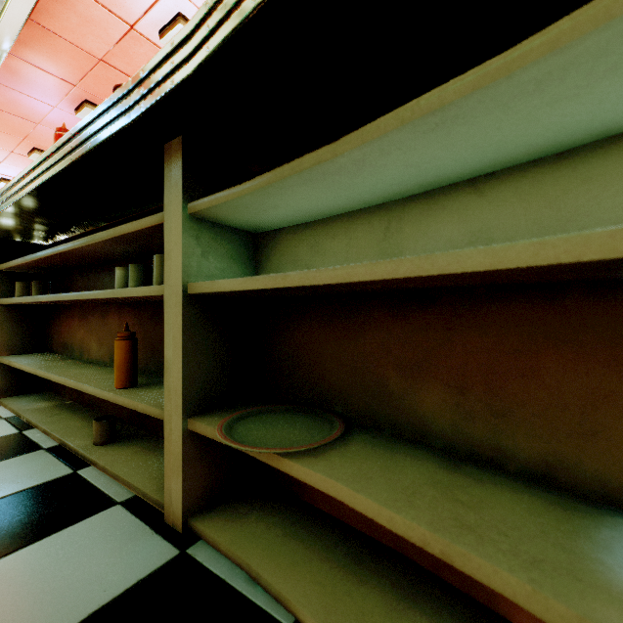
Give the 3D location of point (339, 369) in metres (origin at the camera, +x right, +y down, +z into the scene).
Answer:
(0.08, 0.15, 0.83)

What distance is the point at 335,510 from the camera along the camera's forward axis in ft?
2.77

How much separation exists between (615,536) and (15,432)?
7.05ft

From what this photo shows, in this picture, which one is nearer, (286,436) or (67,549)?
(286,436)

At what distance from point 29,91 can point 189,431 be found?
5.15m

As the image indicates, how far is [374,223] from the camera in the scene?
2.51 feet

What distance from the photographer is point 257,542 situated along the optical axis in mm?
753

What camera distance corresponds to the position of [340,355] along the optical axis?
0.83 m

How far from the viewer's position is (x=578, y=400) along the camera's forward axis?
0.49 m

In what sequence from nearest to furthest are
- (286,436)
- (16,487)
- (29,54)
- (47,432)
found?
(286,436) < (16,487) < (47,432) < (29,54)

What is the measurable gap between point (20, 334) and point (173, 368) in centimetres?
197

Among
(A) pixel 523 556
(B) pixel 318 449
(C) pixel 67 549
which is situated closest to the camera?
(A) pixel 523 556

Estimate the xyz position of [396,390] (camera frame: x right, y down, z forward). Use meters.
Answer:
(0.20, 0.18, 0.73)

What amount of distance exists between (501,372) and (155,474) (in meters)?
1.10

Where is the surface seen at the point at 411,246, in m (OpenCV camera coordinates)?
(0.22, -0.14, 0.70)

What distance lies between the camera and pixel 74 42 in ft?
10.1

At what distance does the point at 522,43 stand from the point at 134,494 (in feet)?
4.44

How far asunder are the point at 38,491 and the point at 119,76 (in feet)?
14.0

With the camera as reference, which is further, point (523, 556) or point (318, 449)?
point (318, 449)

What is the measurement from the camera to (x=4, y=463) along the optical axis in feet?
3.96

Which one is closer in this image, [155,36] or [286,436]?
[286,436]

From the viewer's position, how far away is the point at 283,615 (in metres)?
0.60

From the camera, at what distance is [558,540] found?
39cm
